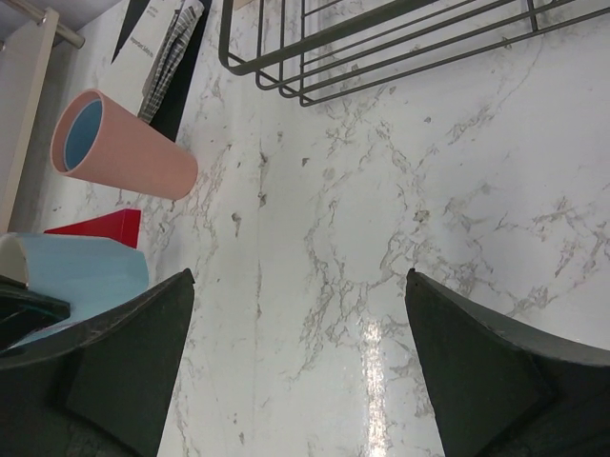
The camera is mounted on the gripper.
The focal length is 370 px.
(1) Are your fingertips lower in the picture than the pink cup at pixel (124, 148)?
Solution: yes
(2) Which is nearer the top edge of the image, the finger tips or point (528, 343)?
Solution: the finger tips
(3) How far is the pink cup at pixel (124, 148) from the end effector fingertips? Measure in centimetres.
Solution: approx 27.9 centimetres
